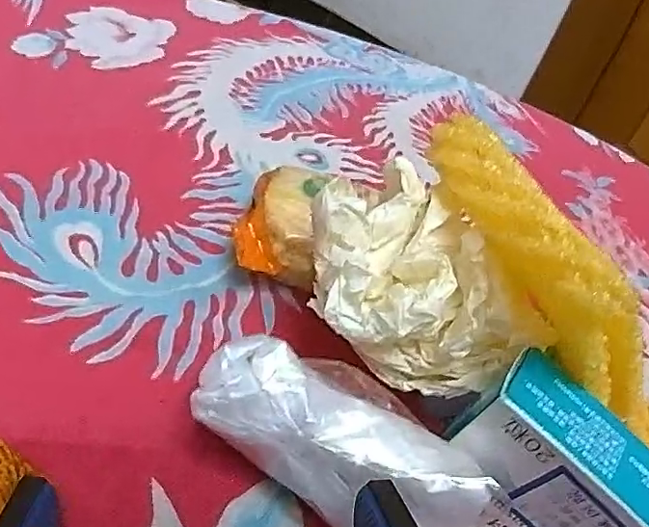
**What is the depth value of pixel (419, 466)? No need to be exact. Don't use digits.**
One hundred twenty-four millimetres

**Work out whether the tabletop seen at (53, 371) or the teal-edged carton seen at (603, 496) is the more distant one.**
The tabletop

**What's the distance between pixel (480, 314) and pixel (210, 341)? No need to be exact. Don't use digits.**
Seventy-five millimetres

